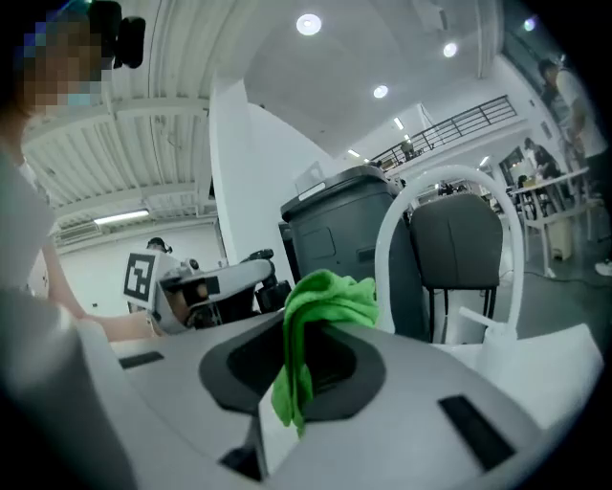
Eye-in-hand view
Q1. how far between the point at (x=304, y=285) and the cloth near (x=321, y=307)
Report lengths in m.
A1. 0.018

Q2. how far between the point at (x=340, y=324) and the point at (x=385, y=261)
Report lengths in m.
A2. 0.098

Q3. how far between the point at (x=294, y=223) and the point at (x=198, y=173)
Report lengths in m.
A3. 2.202

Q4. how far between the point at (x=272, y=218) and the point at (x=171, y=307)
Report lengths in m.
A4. 0.625

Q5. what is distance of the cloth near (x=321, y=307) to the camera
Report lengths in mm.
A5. 86

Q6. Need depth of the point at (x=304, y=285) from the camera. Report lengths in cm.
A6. 9.4

